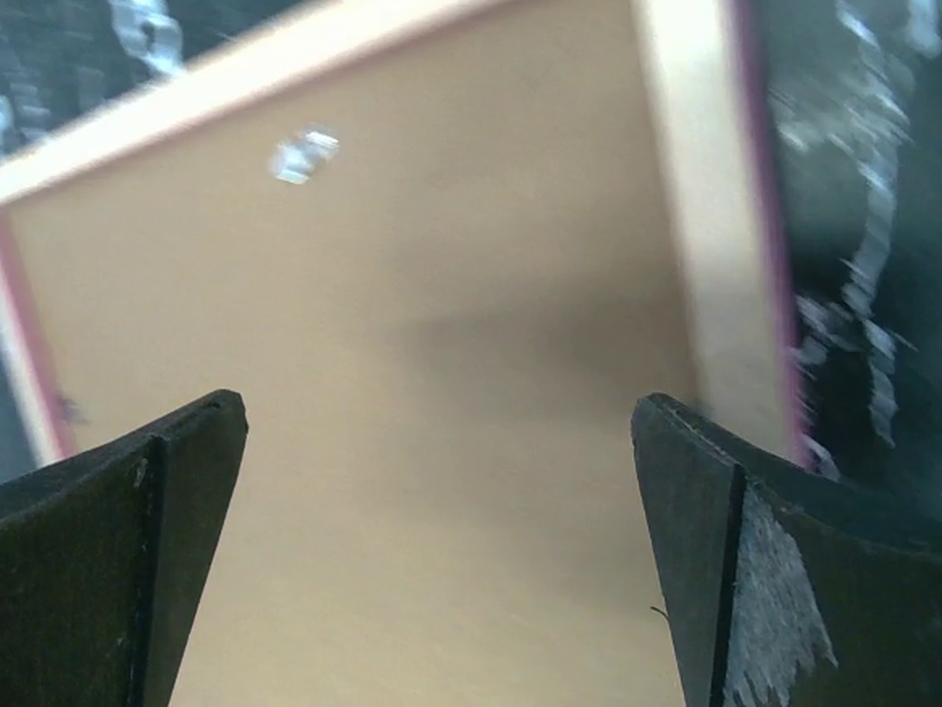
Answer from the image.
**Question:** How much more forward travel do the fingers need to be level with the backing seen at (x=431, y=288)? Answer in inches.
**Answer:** Approximately 2.3 in.

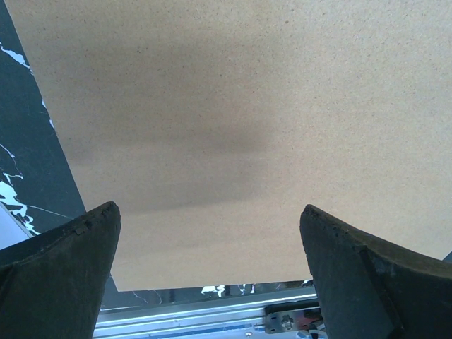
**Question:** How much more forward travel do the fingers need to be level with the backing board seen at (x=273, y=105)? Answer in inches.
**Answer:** Approximately 1.7 in.

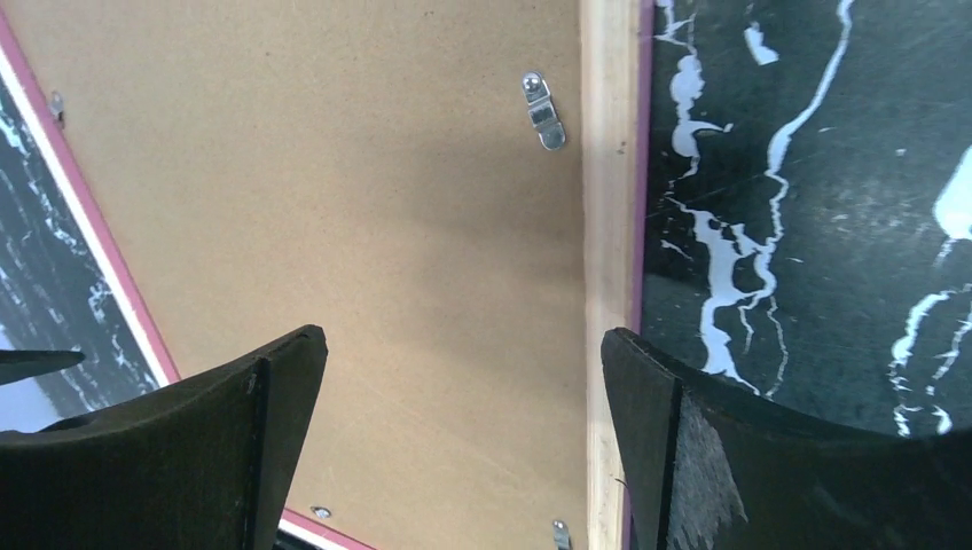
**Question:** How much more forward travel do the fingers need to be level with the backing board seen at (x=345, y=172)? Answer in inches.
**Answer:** Approximately 3.5 in.

